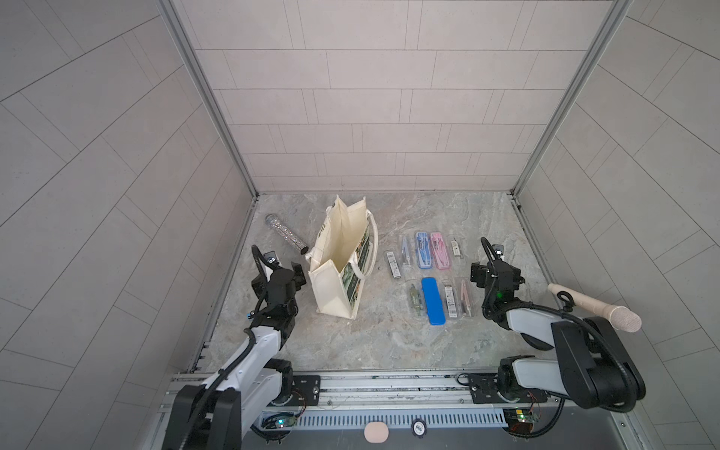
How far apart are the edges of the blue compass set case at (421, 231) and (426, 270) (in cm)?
15.1
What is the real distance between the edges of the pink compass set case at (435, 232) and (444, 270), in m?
0.146
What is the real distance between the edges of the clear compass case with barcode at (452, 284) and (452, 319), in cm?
10.9
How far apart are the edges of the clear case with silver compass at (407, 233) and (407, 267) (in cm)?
13.9
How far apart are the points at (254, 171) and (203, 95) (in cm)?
34.5
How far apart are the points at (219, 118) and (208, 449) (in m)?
0.912
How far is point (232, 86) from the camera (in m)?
0.890
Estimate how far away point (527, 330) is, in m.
0.592
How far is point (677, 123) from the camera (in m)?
0.607
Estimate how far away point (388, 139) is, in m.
1.044
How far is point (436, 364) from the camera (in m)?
0.785
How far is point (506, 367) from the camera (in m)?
0.661
